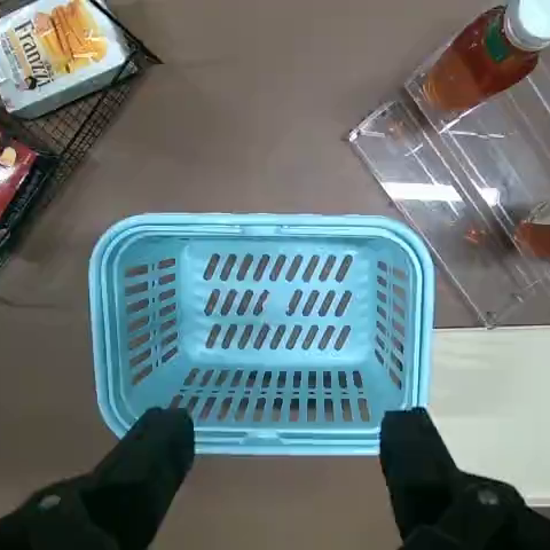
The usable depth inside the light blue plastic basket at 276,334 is 0.179m.
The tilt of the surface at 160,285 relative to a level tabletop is 85 deg.
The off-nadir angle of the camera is 9 deg.
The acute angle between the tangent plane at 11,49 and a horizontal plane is 4 deg.
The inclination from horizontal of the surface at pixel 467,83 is 87 deg.
